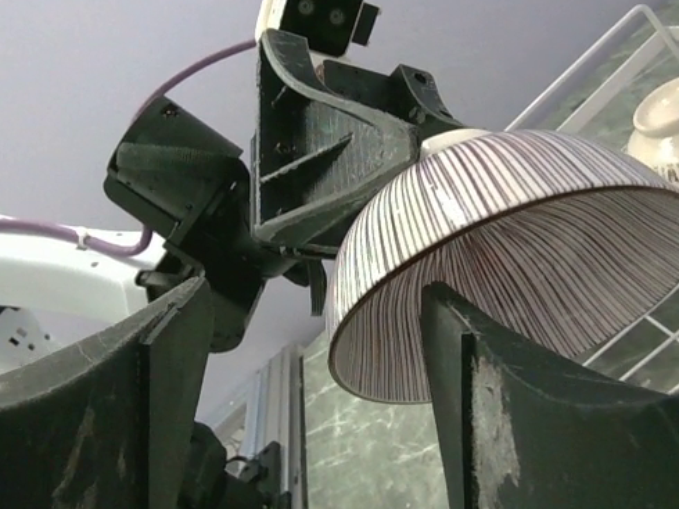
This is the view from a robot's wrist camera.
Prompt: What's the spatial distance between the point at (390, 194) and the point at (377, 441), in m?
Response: They're about 0.437 meters apart.

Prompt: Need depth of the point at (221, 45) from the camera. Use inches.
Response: Looks like 25.8 inches.

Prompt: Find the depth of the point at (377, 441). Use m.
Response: That's 0.538 meters.

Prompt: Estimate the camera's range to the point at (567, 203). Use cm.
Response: Depth: 18.2 centimeters.

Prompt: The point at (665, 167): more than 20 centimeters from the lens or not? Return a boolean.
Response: True

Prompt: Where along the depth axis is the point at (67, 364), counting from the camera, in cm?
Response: Looks like 8.2 centimeters.

